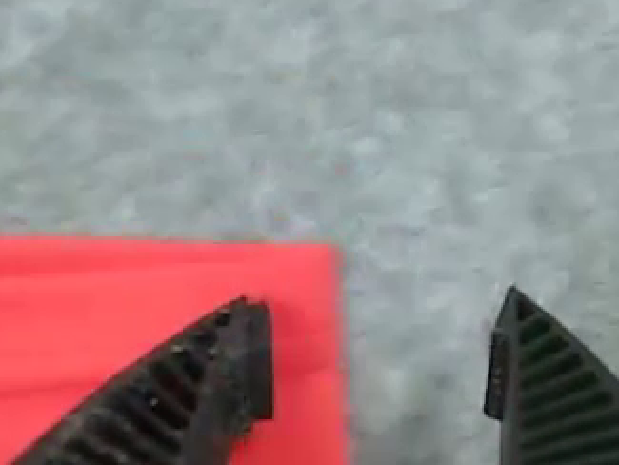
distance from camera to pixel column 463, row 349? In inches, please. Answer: 6.1 in
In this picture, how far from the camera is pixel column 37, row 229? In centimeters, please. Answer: 13.8 cm
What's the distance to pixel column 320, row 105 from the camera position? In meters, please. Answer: 0.147 m
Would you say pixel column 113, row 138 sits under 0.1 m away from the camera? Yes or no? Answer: no
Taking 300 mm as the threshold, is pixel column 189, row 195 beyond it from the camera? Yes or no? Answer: no
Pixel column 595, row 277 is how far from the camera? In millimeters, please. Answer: 160 mm
